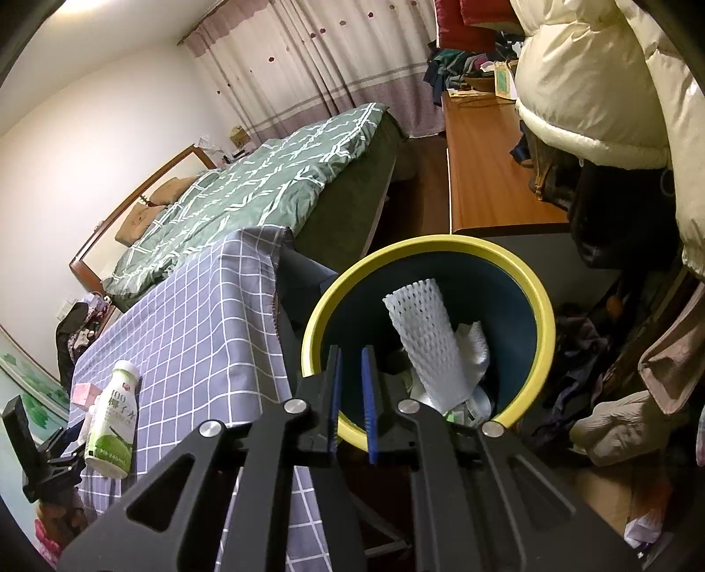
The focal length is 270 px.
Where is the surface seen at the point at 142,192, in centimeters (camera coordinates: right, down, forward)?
(-197.2, -91.0, 191.1)

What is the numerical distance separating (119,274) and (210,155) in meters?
1.826

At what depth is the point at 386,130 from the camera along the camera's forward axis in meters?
1.545

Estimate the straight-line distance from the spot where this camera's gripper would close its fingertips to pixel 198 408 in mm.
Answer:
163

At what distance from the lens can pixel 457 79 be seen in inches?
48.56

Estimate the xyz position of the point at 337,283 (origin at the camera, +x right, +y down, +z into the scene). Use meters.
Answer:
(-0.013, -0.005, 0.299)

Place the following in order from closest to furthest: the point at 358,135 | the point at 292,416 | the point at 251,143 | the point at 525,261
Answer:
the point at 292,416, the point at 525,261, the point at 358,135, the point at 251,143

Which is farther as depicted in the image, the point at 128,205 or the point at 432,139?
the point at 432,139

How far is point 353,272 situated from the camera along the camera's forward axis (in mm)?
303

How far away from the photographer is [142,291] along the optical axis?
116.7 cm

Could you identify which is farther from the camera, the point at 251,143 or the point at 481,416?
the point at 251,143

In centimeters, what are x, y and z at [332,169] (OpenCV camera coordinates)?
(-6.3, -45.6, 97.2)

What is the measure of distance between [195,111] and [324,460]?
362.6cm

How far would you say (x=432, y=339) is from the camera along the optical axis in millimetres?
285

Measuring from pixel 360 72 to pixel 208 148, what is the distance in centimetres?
190.5

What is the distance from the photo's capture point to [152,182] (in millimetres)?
1999

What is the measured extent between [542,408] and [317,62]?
3068 millimetres

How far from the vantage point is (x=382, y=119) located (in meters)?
1.514

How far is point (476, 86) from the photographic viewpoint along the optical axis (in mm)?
1087

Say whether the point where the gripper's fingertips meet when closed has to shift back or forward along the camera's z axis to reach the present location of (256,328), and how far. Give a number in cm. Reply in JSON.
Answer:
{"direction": "forward", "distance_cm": 13.4}

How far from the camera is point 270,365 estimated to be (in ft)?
0.795

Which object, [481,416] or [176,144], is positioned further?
[176,144]

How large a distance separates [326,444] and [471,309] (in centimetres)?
29.9

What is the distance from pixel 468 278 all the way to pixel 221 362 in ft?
0.890

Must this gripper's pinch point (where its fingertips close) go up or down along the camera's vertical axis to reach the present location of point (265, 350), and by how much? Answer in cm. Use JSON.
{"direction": "down", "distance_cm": 2.5}

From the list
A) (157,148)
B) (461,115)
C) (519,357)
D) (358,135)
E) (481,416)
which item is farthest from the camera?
(157,148)

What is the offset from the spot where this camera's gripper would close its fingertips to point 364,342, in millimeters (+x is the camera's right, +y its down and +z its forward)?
(17, 29, 194)
